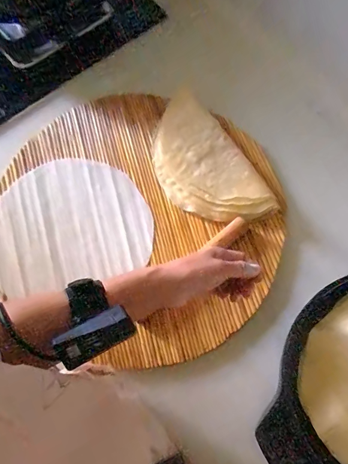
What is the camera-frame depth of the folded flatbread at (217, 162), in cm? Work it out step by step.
Edge pixels: (170, 99), (262, 216)
Real size across the line of sight ≈ 23.2 cm
Size in pixels = √((262 - 170)² + (216 - 99)²) = 149 px
Focal length ≈ 350 px
Distance from the camera = focal length × real size / size in pixels = 350 × 23.2 / 149 = 54.5 cm
